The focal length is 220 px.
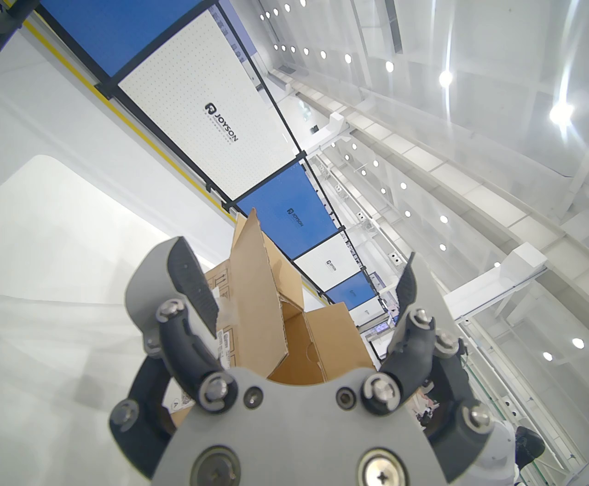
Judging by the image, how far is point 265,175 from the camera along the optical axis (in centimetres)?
255.6

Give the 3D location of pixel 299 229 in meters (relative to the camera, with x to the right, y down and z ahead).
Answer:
(-0.014, -0.204, 3.271)

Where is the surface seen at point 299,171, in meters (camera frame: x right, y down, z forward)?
(-0.013, -0.866, 2.649)

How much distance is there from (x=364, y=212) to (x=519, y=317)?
477.1 cm

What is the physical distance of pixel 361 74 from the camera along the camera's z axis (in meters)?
5.745

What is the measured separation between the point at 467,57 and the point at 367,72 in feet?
8.849

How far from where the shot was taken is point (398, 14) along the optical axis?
12.912 feet

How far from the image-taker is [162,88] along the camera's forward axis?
1760 mm

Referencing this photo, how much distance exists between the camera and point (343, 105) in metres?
7.003

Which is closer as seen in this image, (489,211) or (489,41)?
(489,41)

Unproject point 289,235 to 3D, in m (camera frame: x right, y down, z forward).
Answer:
(-0.166, -0.110, 3.308)

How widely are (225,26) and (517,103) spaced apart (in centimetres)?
434.7

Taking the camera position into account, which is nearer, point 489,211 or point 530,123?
point 530,123

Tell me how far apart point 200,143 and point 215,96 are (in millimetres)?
449

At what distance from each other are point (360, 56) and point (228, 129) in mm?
5288

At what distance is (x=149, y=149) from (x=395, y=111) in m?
5.916

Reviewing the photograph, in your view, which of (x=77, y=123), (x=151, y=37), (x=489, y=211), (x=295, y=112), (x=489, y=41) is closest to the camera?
(x=77, y=123)

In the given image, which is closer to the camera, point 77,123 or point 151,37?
point 77,123

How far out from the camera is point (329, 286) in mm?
4445

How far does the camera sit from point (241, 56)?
178.0 centimetres

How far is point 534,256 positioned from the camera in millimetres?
3587

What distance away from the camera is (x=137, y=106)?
5.873ft

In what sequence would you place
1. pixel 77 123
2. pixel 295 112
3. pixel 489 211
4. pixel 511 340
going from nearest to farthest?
pixel 77 123 → pixel 489 211 → pixel 511 340 → pixel 295 112
